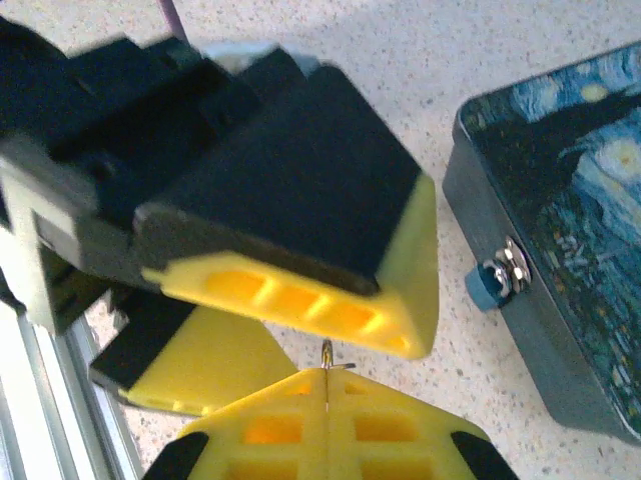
(1) Which one's further back, the surface at (310,215) or the surface at (195,380)?
Solution: It's the surface at (195,380).
(2) Could you tell me how far apart the surface at (21,94) and the surface at (344,93) really are?
Solution: Straight line: 60 millimetres.
(3) Depth of the surface at (549,393) from the viewer?
Solution: The depth is 204 millimetres.
(4) Camera-to-surface at (21,94) range?
Solution: Estimated at 66 millimetres.
(5) distance from the surface at (179,100) to the surface at (310,215)?
Solution: Straight line: 38 millimetres.
(6) Where along the depth axis is the surface at (577,402), counting from the camera?
Solution: Estimated at 175 millimetres.
(7) please estimate depth for the surface at (179,100)
Solution: 78 millimetres from the camera.
(8) How far away from the viewer does the surface at (344,93) sit?
Solution: Maybe 86 millimetres.
